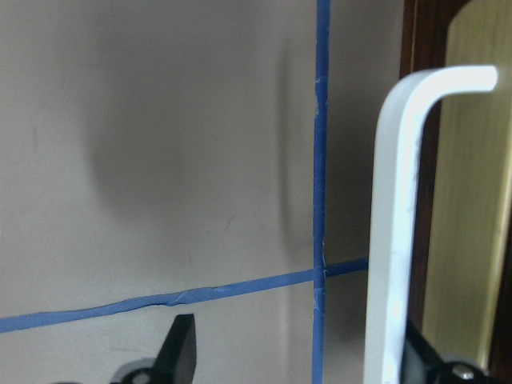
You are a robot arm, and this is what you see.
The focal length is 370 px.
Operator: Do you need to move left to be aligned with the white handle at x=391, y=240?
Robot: No.
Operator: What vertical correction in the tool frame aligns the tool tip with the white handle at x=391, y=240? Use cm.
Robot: 4.3 cm up.
